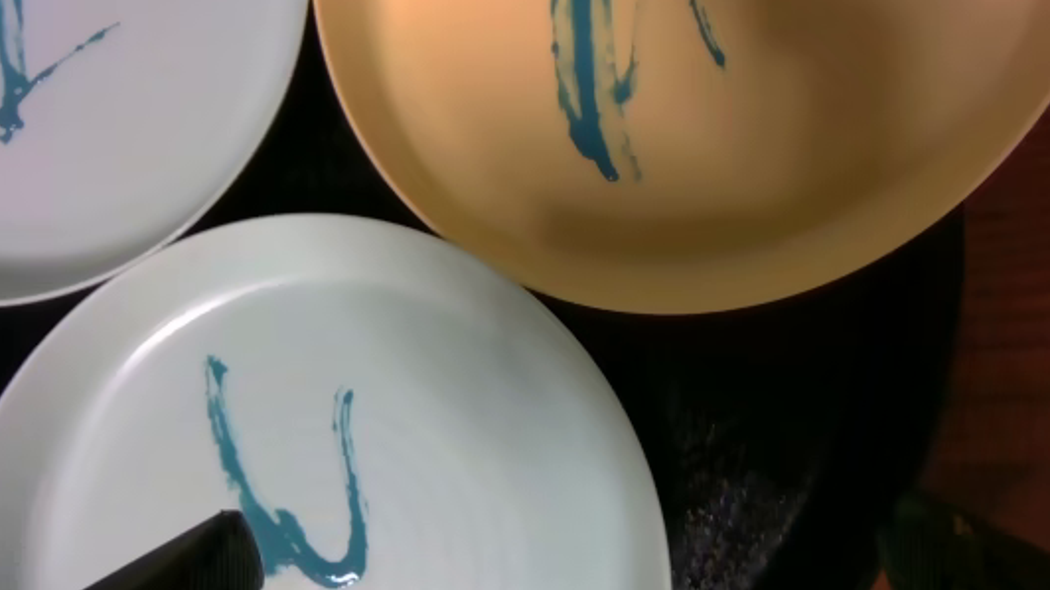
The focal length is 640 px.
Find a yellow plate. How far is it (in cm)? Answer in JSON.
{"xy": [679, 135], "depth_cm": 16.7}
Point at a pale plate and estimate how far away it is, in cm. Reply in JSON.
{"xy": [512, 587], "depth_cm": 17.1}
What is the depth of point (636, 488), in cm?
16.2
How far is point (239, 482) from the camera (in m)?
0.177
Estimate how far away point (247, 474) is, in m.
0.177
